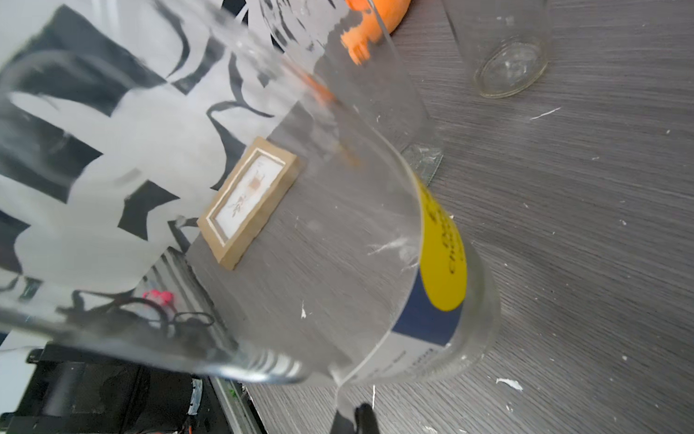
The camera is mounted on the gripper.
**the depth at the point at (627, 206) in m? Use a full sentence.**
The camera is separated from the point at (627, 206) by 0.206 m.

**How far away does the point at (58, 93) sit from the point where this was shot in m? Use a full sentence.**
From the look of it, the point at (58, 93) is 0.068 m from the camera.

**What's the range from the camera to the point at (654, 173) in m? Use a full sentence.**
Relative to the camera, the point at (654, 173) sits at a depth of 0.205 m.

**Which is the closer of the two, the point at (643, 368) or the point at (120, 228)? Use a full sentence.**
In this photo, of the point at (643, 368) and the point at (120, 228), the one closer to the camera is the point at (120, 228).

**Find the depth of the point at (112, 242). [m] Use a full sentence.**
The camera sees the point at (112, 242) at a depth of 0.065 m.

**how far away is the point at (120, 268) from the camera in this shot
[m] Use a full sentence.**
Measured from the camera, the point at (120, 268) is 0.065 m away.

